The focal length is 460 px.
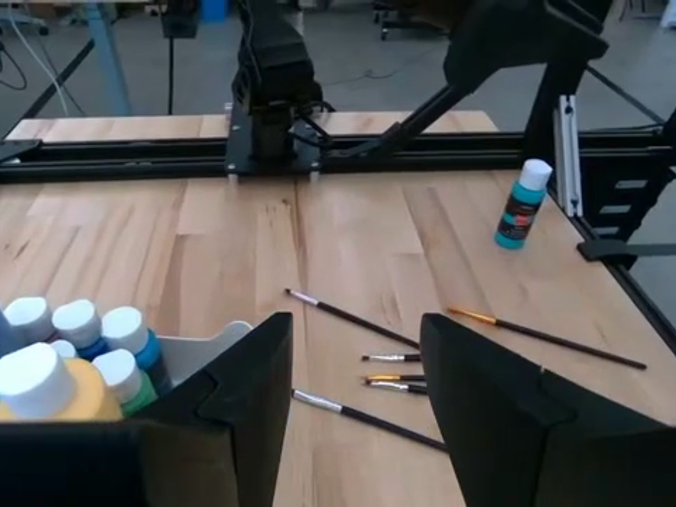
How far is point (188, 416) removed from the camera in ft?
0.197

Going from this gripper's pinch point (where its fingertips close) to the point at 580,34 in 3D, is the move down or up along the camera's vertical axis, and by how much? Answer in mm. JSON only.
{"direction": "up", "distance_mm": 168}

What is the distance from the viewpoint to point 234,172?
0.583m

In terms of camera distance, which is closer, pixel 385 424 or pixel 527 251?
pixel 385 424

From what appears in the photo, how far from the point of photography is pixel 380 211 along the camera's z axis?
56.3 cm

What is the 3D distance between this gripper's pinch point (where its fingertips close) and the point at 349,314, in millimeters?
328

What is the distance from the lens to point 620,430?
57mm

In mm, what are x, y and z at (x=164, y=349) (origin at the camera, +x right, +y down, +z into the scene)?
(-133, 74, 340)

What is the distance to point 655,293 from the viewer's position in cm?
170.4

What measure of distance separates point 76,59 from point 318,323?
322.6cm

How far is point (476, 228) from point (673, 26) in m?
4.940

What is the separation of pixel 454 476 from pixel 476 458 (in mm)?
288

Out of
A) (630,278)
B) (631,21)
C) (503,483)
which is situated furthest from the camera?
(631,21)

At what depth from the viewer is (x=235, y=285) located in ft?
1.511

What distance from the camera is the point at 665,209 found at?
6.939 feet

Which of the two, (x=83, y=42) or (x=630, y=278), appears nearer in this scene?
(x=630, y=278)

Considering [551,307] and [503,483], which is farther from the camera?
[551,307]

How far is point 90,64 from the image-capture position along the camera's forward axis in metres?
3.032

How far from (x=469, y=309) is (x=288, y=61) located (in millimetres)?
334

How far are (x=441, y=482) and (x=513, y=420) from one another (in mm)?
300

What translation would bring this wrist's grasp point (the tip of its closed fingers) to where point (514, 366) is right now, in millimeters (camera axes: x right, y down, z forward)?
(24, -1, -34)

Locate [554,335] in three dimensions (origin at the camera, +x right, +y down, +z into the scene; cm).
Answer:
(20.0, 7.6, 42.9)

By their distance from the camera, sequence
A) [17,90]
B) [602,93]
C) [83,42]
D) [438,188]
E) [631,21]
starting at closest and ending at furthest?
1. [438,188]
2. [17,90]
3. [602,93]
4. [83,42]
5. [631,21]

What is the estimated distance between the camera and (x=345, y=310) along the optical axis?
442 millimetres

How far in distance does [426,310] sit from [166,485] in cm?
42.2

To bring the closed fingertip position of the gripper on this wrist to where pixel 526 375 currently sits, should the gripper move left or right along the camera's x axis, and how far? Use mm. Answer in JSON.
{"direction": "right", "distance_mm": 24}

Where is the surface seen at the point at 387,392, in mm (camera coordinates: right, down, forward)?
(41, 115, 379)
